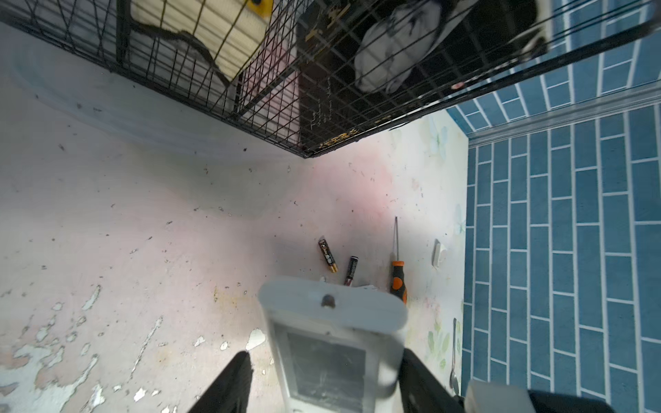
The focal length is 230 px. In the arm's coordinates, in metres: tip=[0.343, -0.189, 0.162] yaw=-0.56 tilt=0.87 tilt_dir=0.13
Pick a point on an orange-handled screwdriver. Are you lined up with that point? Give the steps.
Orange-handled screwdriver: at (398, 287)
Spot straight below the gripper: (202, 292)
Gap right in the image ≈ 0.299 m
Gap up in the image ≈ -0.034 m, after correcting for the viewing angle (in raw pixels, the point is above the landing spot)
Image right, in the arm's axes = (cos(yaw), sin(yaw)) = (cos(-0.56), sin(-0.56)) = (0.847, -0.531)
Image up, in the arm's axes = (-sin(yaw), cos(yaw)) = (0.531, 0.847)
Move = gap right × image right + gap up × image up = 0.299 × (0.847, -0.531) + (-0.034) × (0.531, 0.847) = (0.235, -0.188) m
Goal = tip + move = (0.343, -0.189) + (0.235, -0.188) = (0.578, -0.377) m
Distance to move = √(0.235² + (-0.188)²) = 0.301 m
Lined up (within 0.02 m)? 0.301 ≥ 0.02, so no
